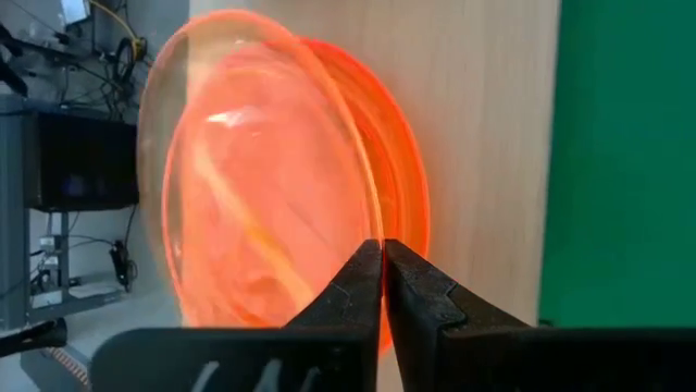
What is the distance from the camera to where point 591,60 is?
22.6 cm

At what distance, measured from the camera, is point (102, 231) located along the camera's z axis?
1.957 m

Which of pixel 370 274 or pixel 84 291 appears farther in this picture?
pixel 84 291

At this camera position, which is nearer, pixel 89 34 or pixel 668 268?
pixel 668 268

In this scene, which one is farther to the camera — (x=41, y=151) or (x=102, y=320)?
(x=102, y=320)

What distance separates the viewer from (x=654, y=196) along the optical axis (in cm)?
21.1

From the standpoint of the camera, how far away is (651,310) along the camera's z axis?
21.2 cm

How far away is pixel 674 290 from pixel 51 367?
3.128m

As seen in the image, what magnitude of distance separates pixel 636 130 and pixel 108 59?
2.203m

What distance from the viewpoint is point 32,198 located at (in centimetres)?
151.8

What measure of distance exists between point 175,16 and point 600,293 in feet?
6.184

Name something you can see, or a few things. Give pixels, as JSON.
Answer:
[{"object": "amber translucent plates", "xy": [272, 186]}]

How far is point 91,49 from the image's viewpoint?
1.802 metres

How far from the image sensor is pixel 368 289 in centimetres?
7.3

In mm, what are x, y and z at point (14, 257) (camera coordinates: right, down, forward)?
(-1532, 265, 1590)

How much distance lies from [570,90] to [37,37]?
107.88 inches

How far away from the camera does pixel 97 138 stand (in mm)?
1638

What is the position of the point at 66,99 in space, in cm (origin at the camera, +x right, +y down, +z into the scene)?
(-155.4, -54.5, 190.6)
